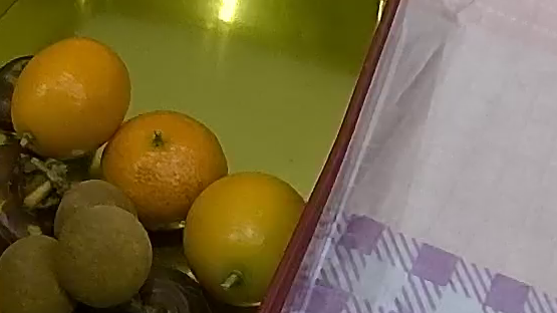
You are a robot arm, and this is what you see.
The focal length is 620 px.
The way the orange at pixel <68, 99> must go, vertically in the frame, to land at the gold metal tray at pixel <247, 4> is up.
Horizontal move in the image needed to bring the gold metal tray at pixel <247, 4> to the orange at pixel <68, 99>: left.
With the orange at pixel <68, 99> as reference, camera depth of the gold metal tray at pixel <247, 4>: farther.
